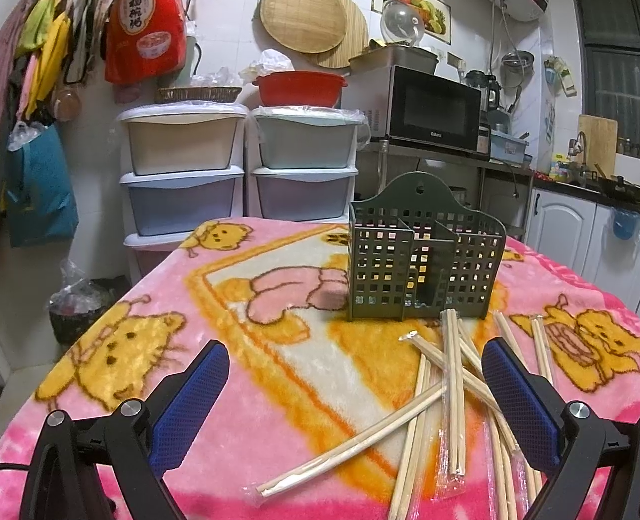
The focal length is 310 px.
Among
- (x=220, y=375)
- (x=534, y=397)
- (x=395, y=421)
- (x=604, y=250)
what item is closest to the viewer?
(x=534, y=397)

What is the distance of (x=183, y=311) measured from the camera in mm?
338

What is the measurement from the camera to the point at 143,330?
293 mm

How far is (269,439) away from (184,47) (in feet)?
3.291

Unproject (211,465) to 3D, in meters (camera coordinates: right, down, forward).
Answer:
(-0.073, 0.130, 0.158)

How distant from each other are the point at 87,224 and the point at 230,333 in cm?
94.6

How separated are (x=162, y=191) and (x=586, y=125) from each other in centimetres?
243.3

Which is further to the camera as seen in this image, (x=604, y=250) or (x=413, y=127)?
(x=604, y=250)

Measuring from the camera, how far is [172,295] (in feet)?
1.228

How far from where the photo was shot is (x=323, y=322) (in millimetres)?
331

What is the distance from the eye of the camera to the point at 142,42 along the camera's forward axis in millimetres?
603

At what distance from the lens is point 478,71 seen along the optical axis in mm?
1099

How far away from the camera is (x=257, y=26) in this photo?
2.994 ft

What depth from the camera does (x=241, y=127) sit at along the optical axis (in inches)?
31.14

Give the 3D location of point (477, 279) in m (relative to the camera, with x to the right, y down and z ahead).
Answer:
(0.180, 0.022, 0.322)

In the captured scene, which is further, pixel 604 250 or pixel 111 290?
pixel 604 250

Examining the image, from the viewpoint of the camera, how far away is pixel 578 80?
134.5 centimetres

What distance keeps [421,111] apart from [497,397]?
1041 millimetres

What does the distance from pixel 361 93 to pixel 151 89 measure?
75.3 cm

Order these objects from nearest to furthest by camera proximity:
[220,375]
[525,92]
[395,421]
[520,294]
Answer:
[220,375], [395,421], [520,294], [525,92]

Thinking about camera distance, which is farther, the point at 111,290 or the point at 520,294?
the point at 111,290

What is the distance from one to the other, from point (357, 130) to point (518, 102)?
1.563 meters

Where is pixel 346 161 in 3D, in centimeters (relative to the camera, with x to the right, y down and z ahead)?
(8.0, -30.6, 92.7)
